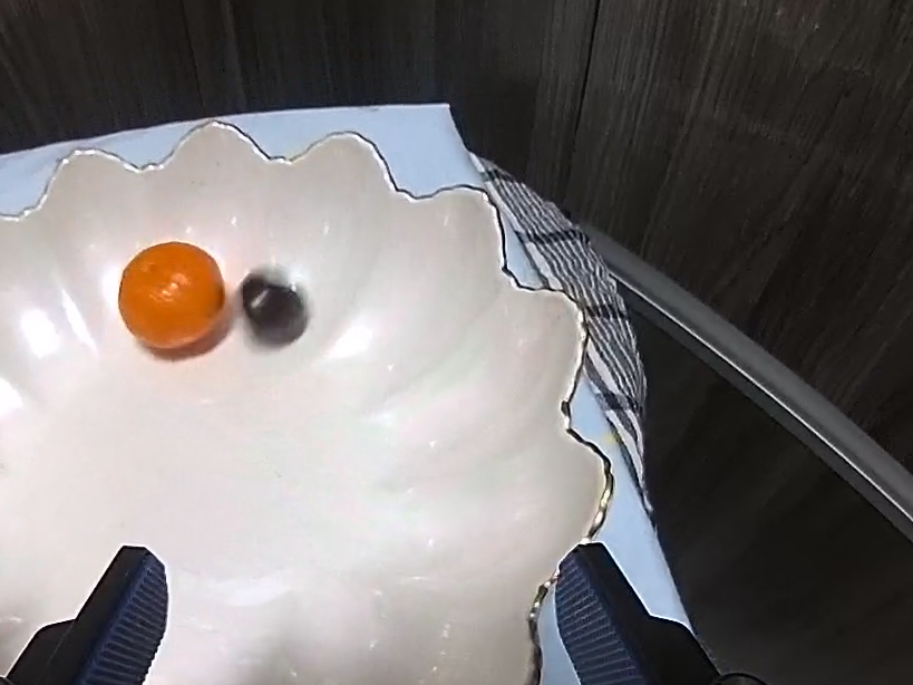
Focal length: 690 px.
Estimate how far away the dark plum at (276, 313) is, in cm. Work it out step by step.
True size: about 3.3 cm
Endpoints: (261, 274), (289, 344)
Apparent size = sqrt((289 - 261)^2 + (344 - 274)^2) = 75 px
Distance = focal length * true size / apparent size = 690 * 3.3 / 75 = 30.4 cm
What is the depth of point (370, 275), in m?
0.28
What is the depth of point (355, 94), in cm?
51.1
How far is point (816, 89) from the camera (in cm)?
23.2
